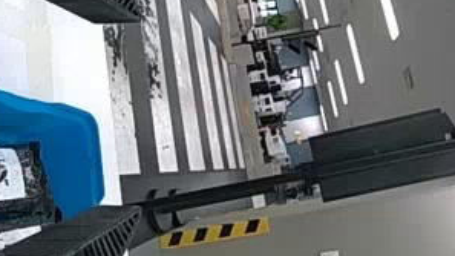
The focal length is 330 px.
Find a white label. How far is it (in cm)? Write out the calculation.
Location: (2, 178)
Edges: (3, 149), (3, 200)
Apparent size = 200 - 149 = 51 px
Physical size ≈ 5.4 cm
Distance from the camera = focal length · physical size / apparent size = 330 · 5.4 / 51 = 34.9 cm
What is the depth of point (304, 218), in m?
2.272
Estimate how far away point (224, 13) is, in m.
7.066
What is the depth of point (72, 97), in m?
0.545
